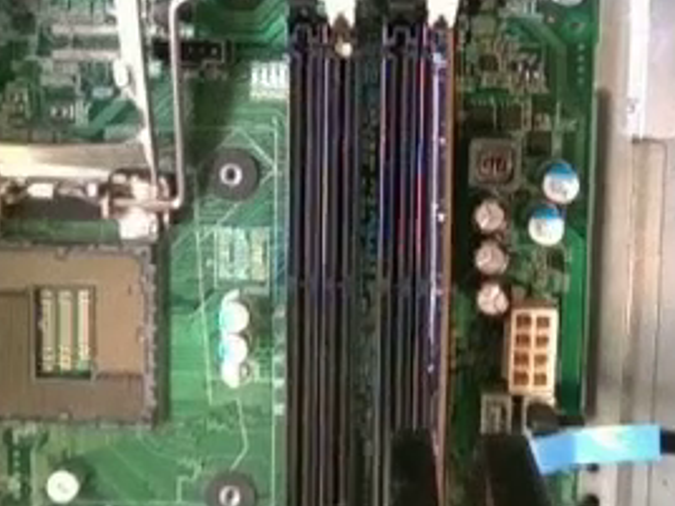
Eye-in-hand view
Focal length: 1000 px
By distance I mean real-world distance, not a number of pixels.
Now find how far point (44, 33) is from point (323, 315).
About 8.8 cm
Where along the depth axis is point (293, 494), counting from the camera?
About 23.2 cm
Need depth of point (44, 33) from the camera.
About 22.1 cm
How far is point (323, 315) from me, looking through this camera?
About 22.4 cm
